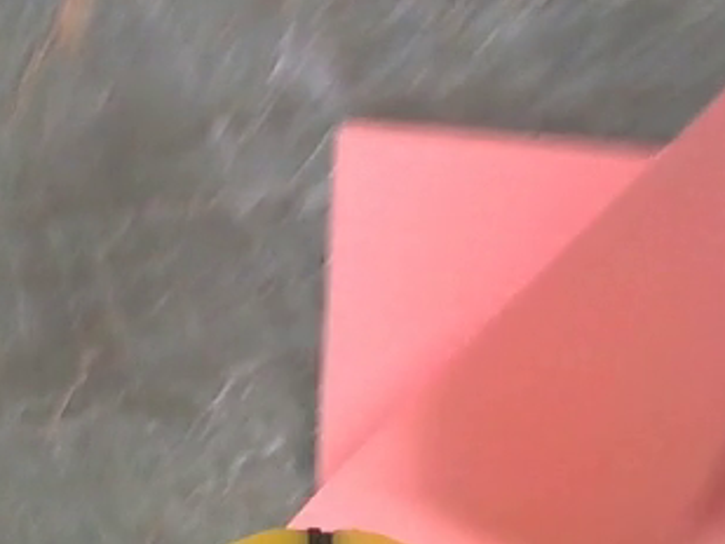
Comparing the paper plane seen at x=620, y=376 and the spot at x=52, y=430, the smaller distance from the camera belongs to the paper plane seen at x=620, y=376.
